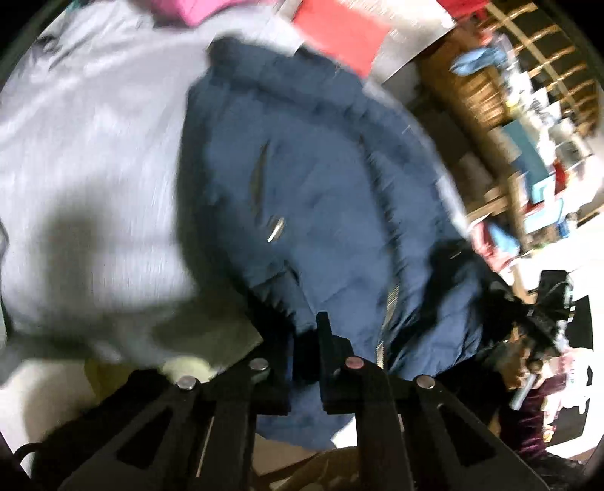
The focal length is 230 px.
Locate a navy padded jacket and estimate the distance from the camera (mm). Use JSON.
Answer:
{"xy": [321, 189], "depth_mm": 214}

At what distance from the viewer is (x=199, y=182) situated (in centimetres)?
15.7

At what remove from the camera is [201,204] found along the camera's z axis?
0.154m

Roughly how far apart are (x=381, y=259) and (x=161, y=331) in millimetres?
219

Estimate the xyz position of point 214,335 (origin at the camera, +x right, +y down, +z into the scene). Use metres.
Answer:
(-0.064, 0.055, 0.155)

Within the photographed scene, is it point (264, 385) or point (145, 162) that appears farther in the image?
point (145, 162)

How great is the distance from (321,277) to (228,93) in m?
0.222

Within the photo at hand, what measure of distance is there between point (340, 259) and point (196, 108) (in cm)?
20.6

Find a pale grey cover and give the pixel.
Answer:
(94, 151)

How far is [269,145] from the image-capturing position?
19.5 cm

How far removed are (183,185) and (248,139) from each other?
0.071m

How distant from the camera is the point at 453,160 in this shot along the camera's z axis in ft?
2.948

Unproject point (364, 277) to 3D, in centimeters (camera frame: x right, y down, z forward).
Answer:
(6.1, 1.7, 22.1)

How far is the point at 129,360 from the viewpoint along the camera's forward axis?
0.116 m

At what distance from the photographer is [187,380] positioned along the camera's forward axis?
64mm

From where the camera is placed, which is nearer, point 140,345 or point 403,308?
point 140,345

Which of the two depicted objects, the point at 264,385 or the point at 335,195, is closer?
the point at 264,385

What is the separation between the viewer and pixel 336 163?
0.242 metres

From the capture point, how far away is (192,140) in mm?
168
